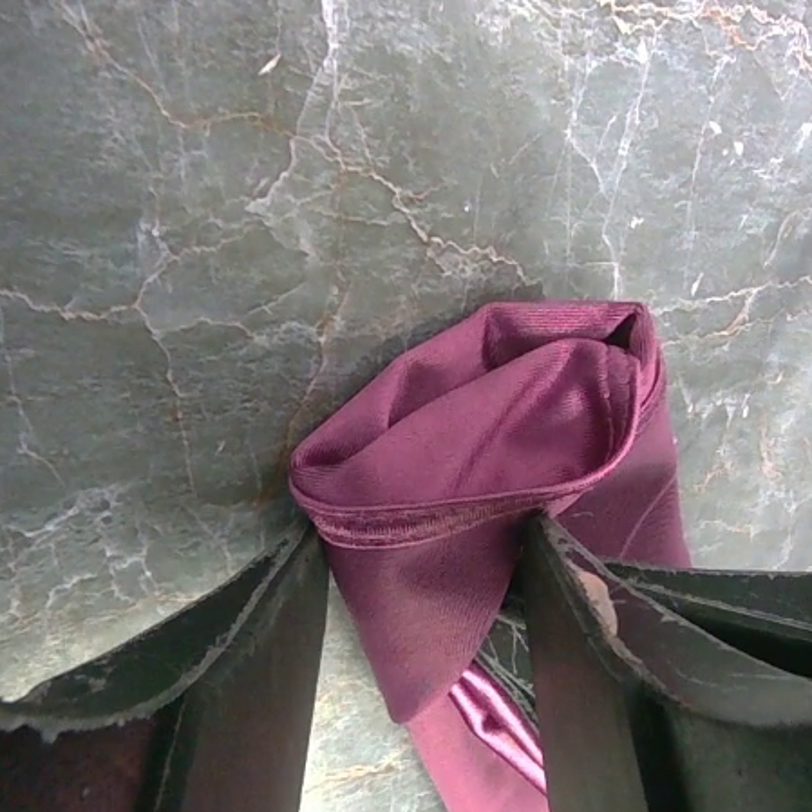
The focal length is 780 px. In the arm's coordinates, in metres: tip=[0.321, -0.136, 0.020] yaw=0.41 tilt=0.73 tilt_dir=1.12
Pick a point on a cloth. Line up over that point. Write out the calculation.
Cloth: pixel (505, 425)
Going straight down, the gripper lands at: (419, 534)
Gap right in the picture ≈ 0.017 m
Gap up in the picture ≈ 0.019 m
Picture right, in the arm's axes = (cos(yaw), sin(yaw)) = (cos(0.41), sin(0.41)) = (0.917, 0.399)
Picture up, in the arm's axes = (-sin(yaw), cos(yaw)) = (-0.399, 0.917)
Move = gap right × picture right + gap up × picture up = 0.017 × (0.917, 0.399) + 0.019 × (-0.399, 0.917) = (0.008, 0.024) m
Goal = tip + move = (0.321, -0.136) + (0.008, 0.024) = (0.329, -0.112) m
Distance to move = √(0.008² + 0.024²) = 0.025 m
Lined up already (within 0.02 m)? 0.025 ≥ 0.02, so no
